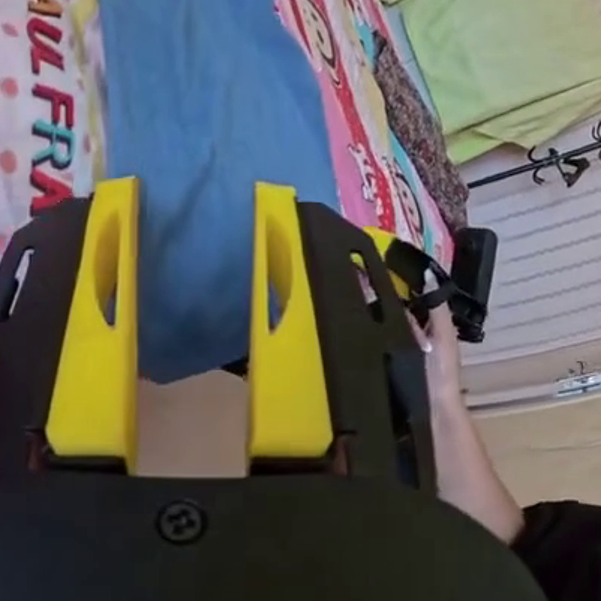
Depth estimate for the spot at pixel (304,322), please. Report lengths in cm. Depth: 8.7 cm.
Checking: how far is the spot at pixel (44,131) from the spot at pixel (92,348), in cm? Just about 12.9 cm.
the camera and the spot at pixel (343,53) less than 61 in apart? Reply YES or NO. YES
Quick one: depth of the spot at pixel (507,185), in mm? 2309 mm from the camera.
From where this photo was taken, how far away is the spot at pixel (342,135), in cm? That's 52.4 cm.
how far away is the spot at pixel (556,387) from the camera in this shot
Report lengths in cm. About 176.9 cm.
